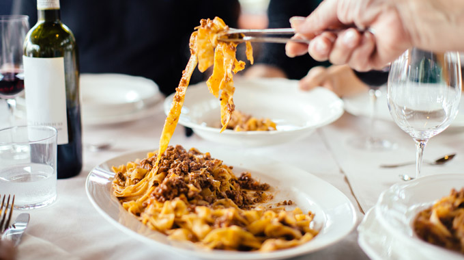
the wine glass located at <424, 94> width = 87 millimetres
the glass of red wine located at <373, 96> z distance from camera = 1018 millimetres
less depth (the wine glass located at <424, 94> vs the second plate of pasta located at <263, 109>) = the wine glass
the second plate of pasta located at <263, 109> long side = 299 millimetres
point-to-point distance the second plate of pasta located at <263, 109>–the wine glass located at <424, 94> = 379 millimetres
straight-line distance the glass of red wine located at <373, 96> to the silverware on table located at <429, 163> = 164 millimetres
